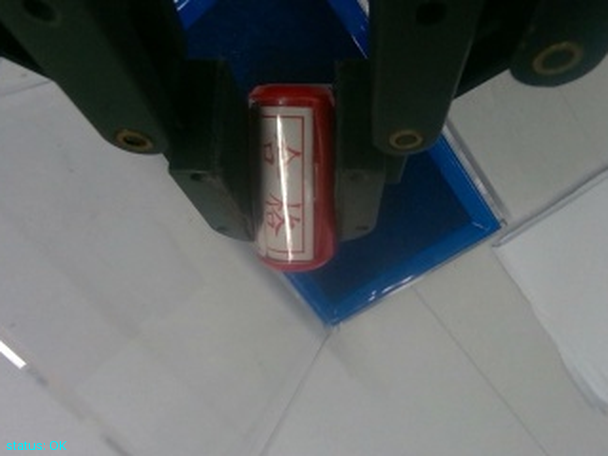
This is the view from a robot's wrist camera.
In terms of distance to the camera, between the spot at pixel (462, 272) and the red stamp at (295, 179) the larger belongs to the spot at pixel (462, 272).
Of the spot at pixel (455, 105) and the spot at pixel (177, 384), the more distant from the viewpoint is the spot at pixel (177, 384).
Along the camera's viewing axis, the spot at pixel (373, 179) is 78 millimetres out.
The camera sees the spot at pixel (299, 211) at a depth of 94 millimetres.
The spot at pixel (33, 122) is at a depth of 183 millimetres.
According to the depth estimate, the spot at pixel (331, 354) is 203 millimetres from the camera.
